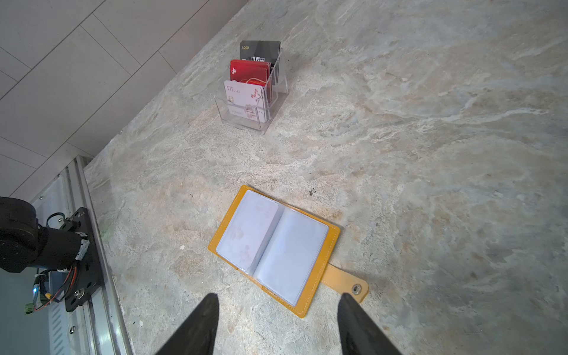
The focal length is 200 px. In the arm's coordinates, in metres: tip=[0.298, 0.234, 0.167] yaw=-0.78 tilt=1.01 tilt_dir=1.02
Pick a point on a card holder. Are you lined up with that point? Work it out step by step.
Card holder: pixel (274, 248)
Going straight down, the gripper lands at: (317, 306)
Gap right in the picture ≈ -0.048 m
Gap up in the picture ≈ 0.061 m
Picture right, in the arm's axes = (cos(yaw), sin(yaw)) = (cos(-0.78), sin(-0.78)) = (0.711, -0.703)
Picture up, in the arm's axes = (-sin(yaw), cos(yaw)) = (0.703, 0.711)
Move = gap right × picture right + gap up × picture up = -0.048 × (0.711, -0.703) + 0.061 × (0.703, 0.711) = (0.009, 0.077) m
Goal = tip + move = (0.298, 0.234) + (0.009, 0.077) = (0.307, 0.311) m
Distance to move = √(0.009² + 0.077²) = 0.078 m
Lined up (within 0.02 m)? 0.078 ≥ 0.02, so no
